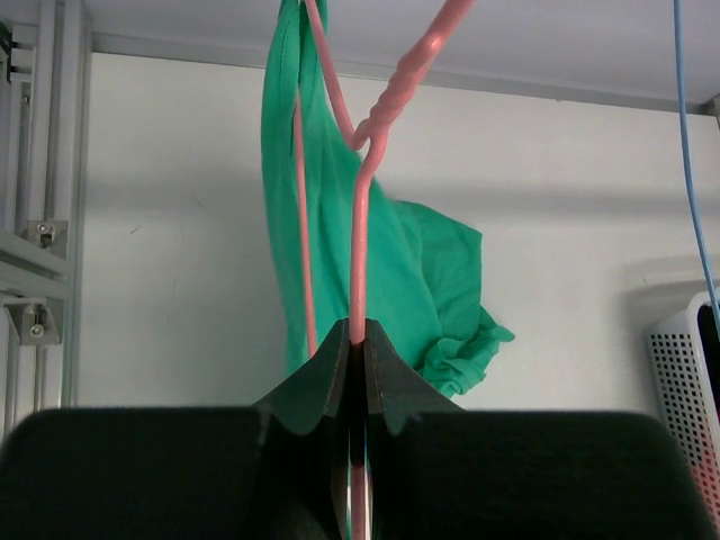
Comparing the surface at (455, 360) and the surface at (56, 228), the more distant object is the surface at (455, 360).
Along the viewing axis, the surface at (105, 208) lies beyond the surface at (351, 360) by 360 mm.
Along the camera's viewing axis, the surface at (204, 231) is 504 mm out.
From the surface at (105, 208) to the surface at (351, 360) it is 467 mm.
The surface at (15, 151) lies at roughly 465 mm from the camera.
